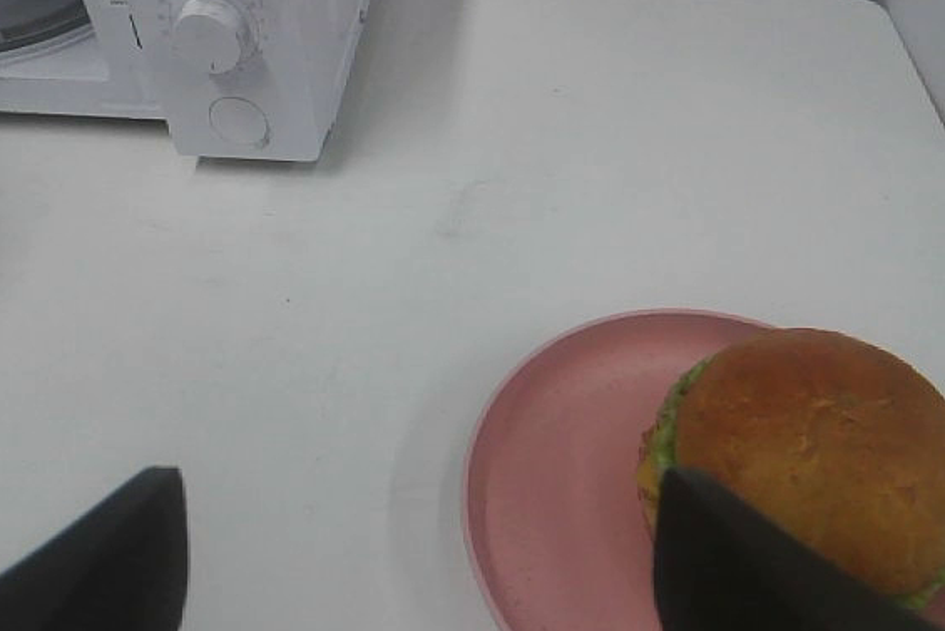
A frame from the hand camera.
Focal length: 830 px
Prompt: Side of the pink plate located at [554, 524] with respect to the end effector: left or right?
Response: right

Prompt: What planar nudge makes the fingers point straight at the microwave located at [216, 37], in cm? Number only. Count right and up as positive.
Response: [-10.2, 4.8]

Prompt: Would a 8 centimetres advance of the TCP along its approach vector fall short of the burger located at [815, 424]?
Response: yes

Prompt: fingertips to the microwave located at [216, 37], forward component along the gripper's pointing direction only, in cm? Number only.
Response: 36.7

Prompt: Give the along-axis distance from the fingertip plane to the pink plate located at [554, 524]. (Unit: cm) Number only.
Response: 20.1

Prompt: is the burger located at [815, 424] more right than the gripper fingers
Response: yes

